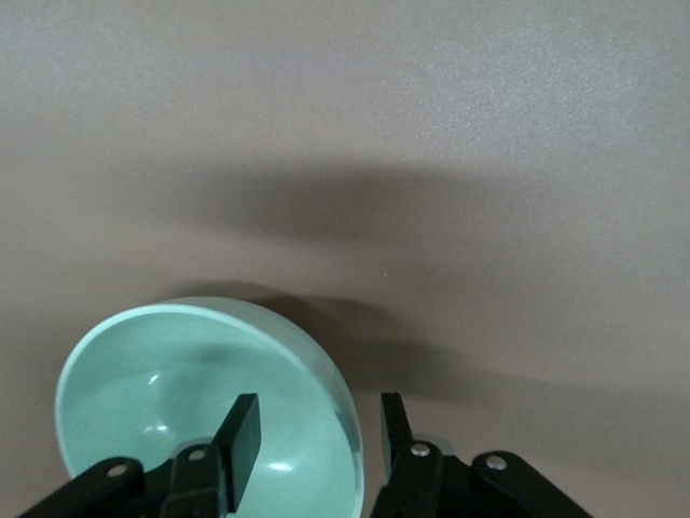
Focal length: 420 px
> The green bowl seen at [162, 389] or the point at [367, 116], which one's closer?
The point at [367, 116].
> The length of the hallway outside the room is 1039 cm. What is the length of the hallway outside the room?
The hallway outside the room is 1039 cm long.
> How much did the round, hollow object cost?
Can't tell from the photo
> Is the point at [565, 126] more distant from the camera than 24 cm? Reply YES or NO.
NO.
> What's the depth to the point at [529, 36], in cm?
About 15.1 cm.
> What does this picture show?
A pale green bowl sits on a plain greyish-beige surface, with two black gripper fingers at the bottom of the view.
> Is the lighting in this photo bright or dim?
Fairly dim, with soft shadows
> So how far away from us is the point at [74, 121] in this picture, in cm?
About 19.7 cm.
